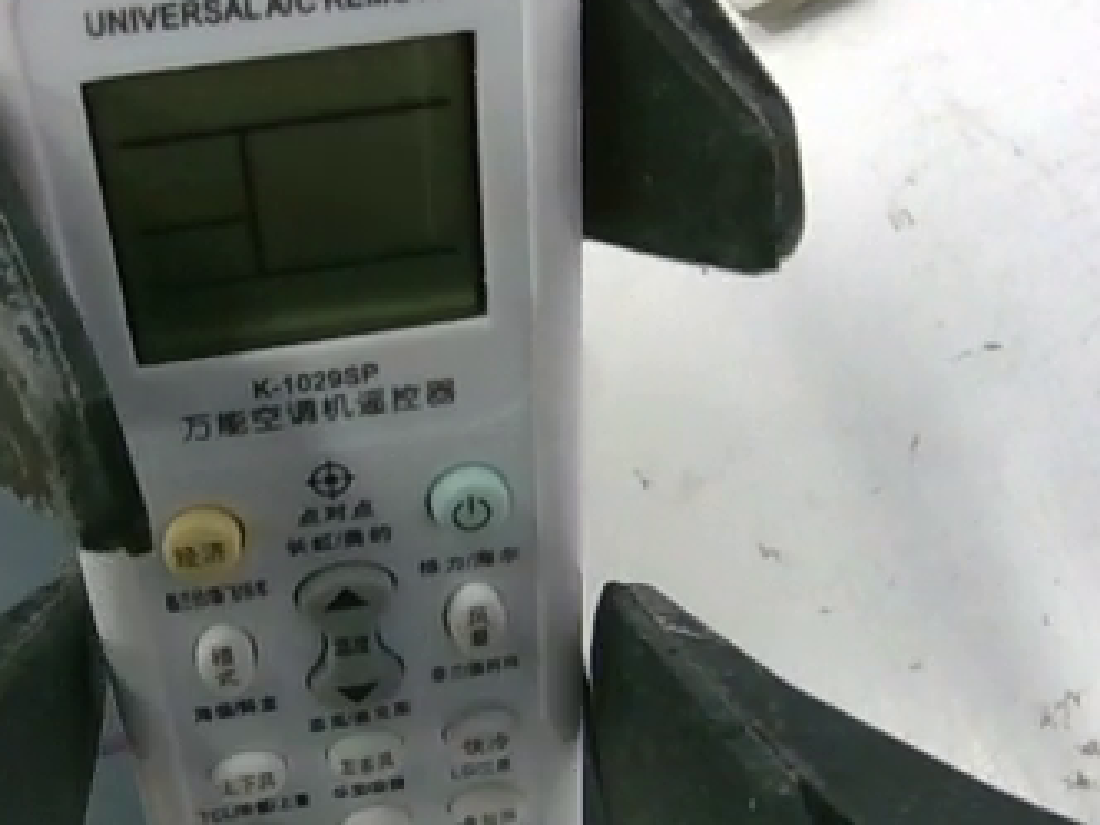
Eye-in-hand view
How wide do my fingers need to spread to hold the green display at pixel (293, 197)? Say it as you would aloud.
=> Thirty millimetres
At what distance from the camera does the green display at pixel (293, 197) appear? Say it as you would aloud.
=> One hundred five millimetres
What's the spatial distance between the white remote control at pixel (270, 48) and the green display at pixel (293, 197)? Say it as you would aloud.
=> Twelve millimetres
